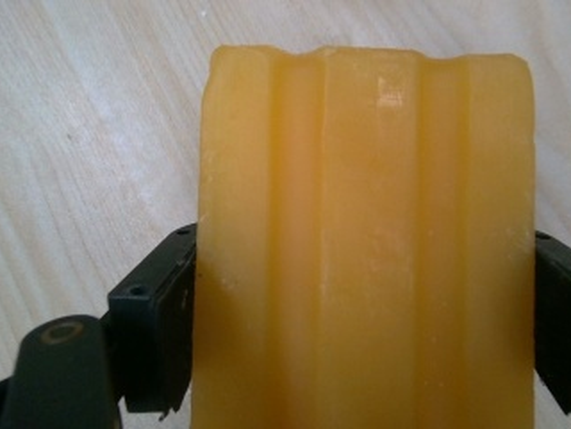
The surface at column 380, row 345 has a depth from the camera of 7.4cm.
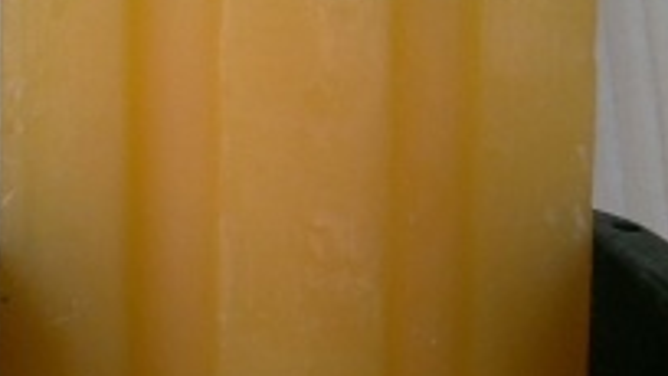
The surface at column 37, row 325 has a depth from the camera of 7.4cm.
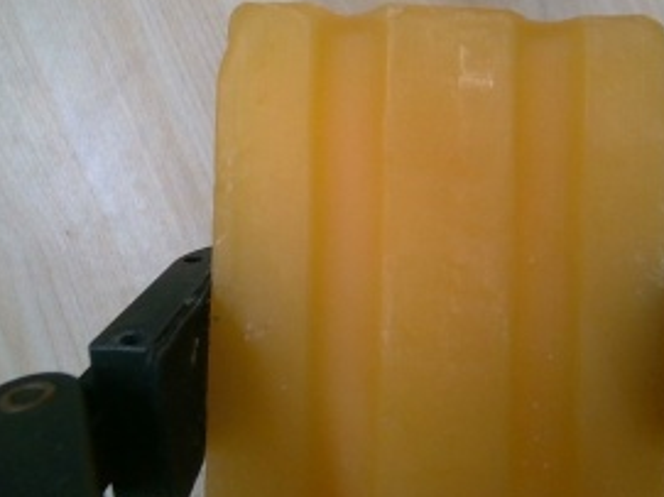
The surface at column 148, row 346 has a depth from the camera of 6.7cm.
